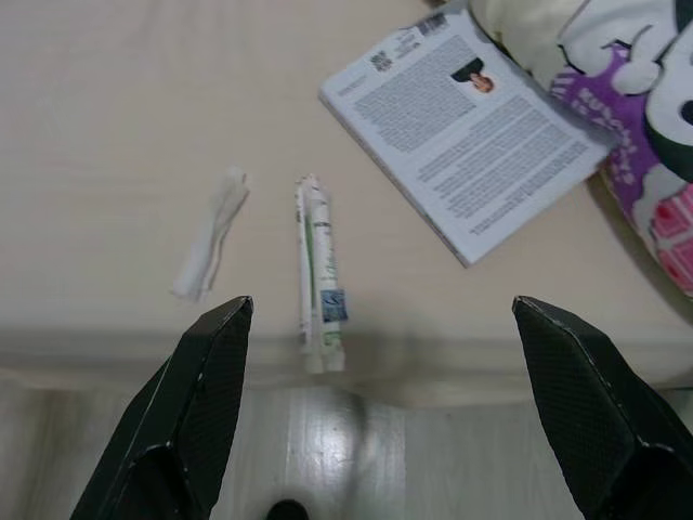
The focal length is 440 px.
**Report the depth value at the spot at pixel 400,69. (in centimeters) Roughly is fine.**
39

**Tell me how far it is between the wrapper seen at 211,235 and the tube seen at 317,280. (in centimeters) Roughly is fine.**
10

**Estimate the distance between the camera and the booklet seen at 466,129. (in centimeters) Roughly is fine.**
36

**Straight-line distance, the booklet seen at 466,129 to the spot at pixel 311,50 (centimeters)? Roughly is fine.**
17

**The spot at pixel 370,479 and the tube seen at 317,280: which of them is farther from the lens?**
spot at pixel 370,479

